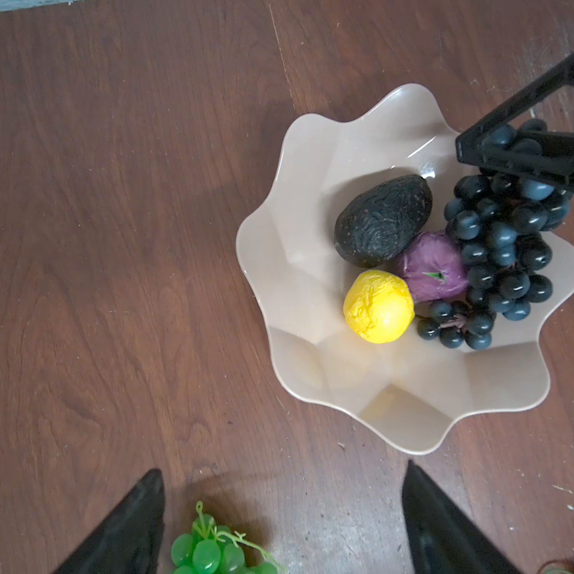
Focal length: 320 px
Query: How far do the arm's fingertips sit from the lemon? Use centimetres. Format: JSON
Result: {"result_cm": 17.3}
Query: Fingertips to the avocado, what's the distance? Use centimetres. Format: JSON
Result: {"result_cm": 19.2}
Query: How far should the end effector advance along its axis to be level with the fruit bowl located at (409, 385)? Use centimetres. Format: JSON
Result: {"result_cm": 14.1}
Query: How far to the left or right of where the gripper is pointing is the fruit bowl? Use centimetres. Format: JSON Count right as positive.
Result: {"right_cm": 10.3}
